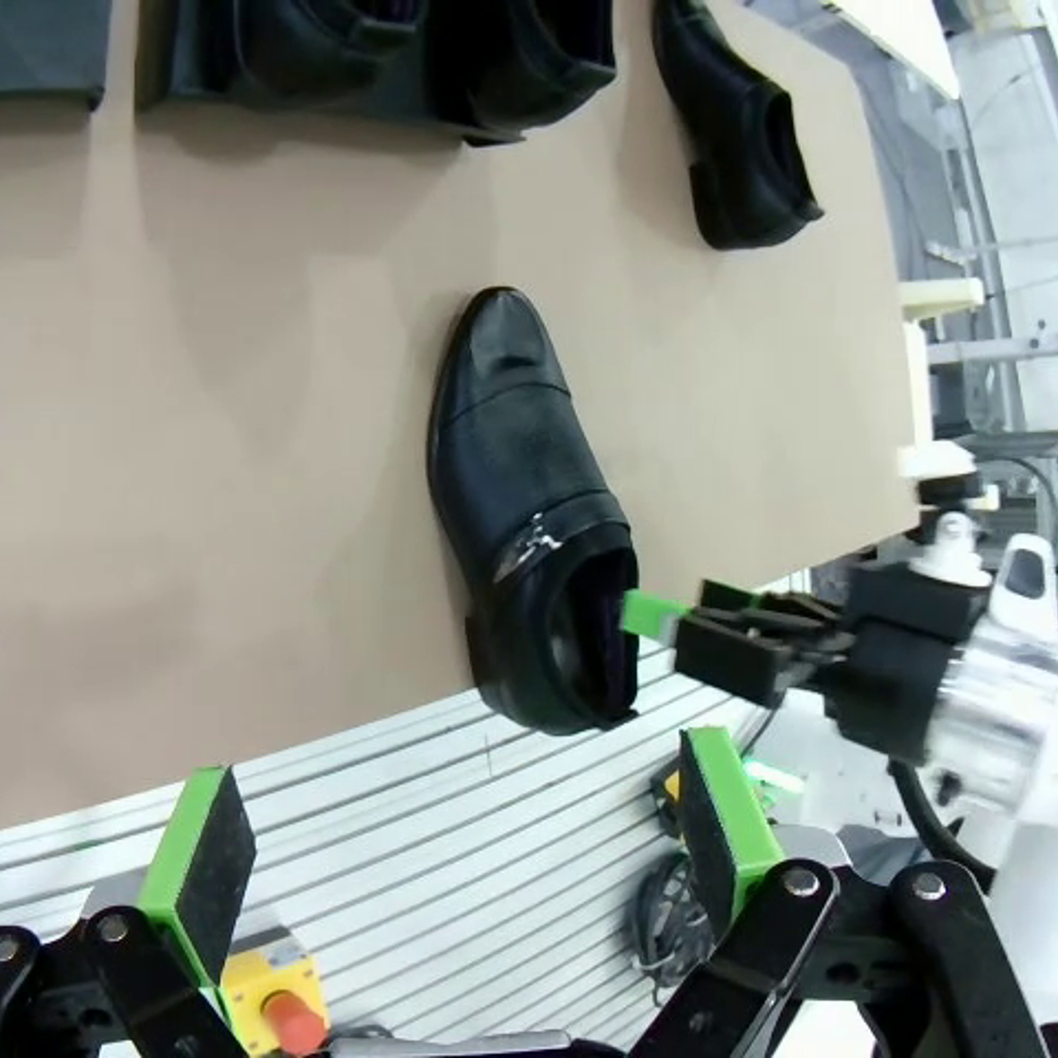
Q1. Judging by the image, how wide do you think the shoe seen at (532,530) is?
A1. 10 cm

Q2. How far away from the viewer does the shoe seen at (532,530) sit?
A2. 44 cm

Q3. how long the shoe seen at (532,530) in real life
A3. 27 cm

